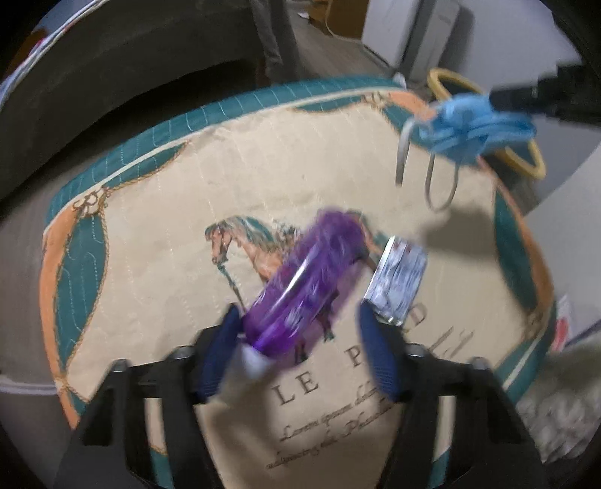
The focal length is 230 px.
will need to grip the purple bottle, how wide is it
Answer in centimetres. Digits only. 3.1
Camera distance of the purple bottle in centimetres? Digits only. 11.7
